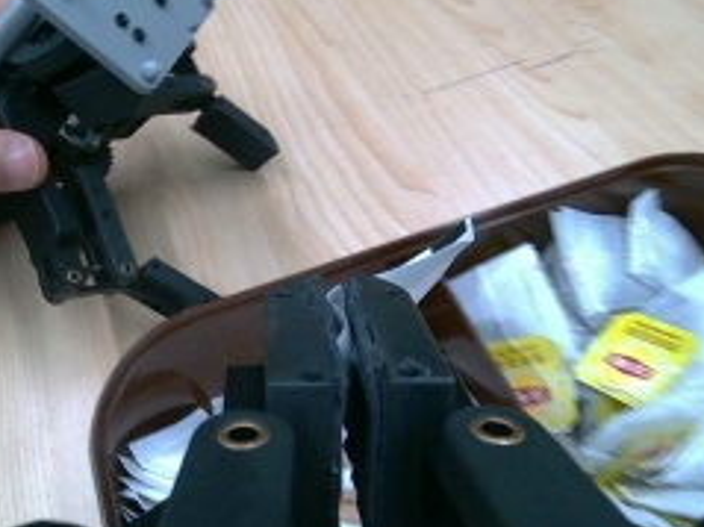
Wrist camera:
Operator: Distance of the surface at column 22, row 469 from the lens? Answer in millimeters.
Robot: 237 mm
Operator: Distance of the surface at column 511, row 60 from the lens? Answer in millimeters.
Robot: 380 mm
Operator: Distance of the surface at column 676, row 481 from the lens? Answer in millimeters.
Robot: 197 mm
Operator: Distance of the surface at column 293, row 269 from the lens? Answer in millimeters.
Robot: 294 mm
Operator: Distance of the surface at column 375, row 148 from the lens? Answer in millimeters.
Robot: 340 mm
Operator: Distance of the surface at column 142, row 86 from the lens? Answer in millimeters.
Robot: 207 mm
